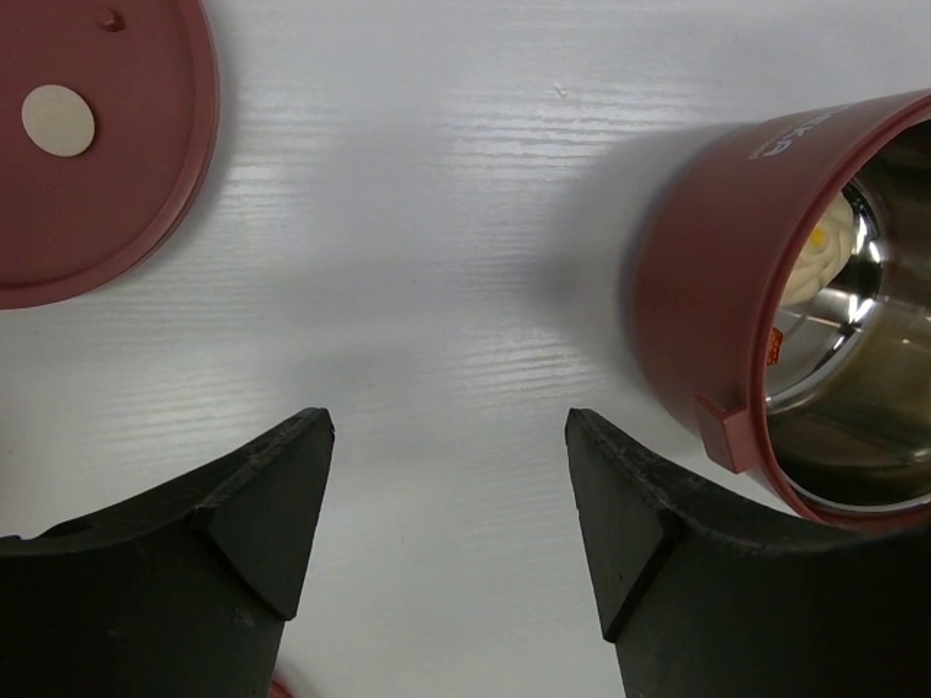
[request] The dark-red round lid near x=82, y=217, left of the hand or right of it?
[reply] Left
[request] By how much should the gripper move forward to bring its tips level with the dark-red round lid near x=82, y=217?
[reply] 73 mm
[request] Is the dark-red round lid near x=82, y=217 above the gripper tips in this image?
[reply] Yes
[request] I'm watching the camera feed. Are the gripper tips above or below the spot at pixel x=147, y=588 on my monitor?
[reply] Above
